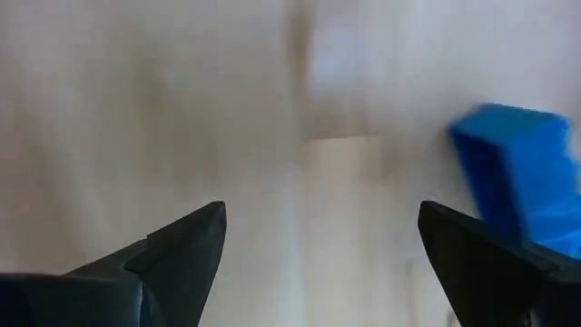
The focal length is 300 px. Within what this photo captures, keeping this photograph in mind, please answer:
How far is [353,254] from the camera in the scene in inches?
5.37

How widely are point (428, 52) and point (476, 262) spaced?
0.250ft

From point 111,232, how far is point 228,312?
65mm

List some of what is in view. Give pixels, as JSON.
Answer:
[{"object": "blue block", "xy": [513, 173]}]

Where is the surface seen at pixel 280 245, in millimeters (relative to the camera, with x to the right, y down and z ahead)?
(-6, 36, 132)

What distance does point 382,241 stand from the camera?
0.135 meters

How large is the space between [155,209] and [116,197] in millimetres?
16

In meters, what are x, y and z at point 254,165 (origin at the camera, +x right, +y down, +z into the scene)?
(-0.016, 0.000, 0.119)

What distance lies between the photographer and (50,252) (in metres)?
0.125

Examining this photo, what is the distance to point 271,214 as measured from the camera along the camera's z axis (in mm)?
127

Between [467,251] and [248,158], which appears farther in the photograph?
[248,158]

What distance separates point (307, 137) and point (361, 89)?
28 mm

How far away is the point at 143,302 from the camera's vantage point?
5.9 cm

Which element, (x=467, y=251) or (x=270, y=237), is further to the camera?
(x=270, y=237)

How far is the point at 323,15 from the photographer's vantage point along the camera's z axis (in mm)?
104

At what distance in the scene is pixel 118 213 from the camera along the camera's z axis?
121mm

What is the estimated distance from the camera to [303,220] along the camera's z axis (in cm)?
12.9

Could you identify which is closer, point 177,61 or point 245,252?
point 177,61
